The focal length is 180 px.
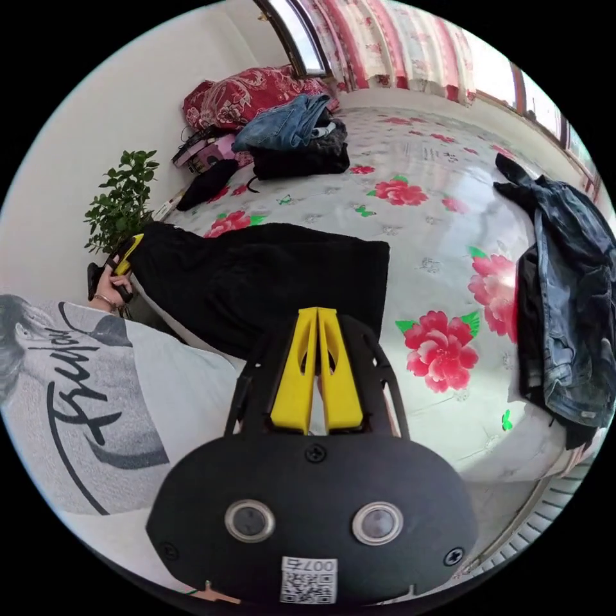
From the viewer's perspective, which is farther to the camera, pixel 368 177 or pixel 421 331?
pixel 368 177

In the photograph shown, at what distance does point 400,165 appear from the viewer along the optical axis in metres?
0.530

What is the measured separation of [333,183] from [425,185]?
0.341m

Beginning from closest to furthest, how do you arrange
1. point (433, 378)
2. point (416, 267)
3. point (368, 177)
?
point (433, 378) → point (416, 267) → point (368, 177)

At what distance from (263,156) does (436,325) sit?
85.8 centimetres

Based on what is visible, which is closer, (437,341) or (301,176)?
(437,341)

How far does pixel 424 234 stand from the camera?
15.15 inches

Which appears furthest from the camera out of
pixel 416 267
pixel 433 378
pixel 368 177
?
pixel 368 177

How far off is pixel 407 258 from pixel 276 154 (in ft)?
2.114

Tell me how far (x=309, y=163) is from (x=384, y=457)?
0.831m

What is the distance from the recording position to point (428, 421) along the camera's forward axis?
0.243m

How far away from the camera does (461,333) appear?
282 mm

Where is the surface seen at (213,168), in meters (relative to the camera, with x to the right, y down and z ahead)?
(-0.581, -0.887, 0.785)

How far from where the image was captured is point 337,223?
1.539ft

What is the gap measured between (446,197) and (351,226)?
1.223ft

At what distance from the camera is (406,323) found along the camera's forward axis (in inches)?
12.75

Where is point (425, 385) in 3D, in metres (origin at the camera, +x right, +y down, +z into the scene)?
(0.213, 0.129, 0.271)

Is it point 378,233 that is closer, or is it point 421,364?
point 421,364

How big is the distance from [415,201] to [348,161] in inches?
13.91

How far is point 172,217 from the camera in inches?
35.75

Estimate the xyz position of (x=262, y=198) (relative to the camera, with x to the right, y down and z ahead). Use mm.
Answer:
(-187, -471, 631)

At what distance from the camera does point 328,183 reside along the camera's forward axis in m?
0.565

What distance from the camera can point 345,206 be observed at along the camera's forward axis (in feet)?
1.613
